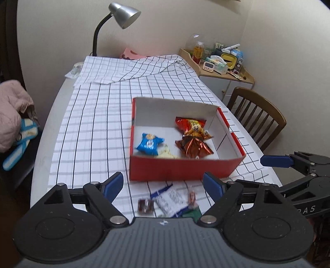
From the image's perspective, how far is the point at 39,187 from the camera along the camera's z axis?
11.28 inches

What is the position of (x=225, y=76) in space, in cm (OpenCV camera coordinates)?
(46.0, -45.0, 101.9)

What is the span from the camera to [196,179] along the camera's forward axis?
39.8 cm

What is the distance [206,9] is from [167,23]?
0.360m

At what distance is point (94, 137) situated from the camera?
1.454 ft

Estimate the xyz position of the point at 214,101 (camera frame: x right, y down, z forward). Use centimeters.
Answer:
(26.0, -18.0, 74.2)

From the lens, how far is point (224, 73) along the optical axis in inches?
40.50

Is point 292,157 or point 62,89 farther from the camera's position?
point 62,89

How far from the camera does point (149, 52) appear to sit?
1036 millimetres

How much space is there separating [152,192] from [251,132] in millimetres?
1033

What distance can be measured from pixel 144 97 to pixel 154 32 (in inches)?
31.71

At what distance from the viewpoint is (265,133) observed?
0.956 metres

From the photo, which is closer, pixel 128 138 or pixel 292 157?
pixel 292 157

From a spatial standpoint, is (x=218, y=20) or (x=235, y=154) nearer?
(x=235, y=154)

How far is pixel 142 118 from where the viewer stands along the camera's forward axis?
491mm

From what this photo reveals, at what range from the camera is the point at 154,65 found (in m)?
0.883

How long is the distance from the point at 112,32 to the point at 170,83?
1.898 ft
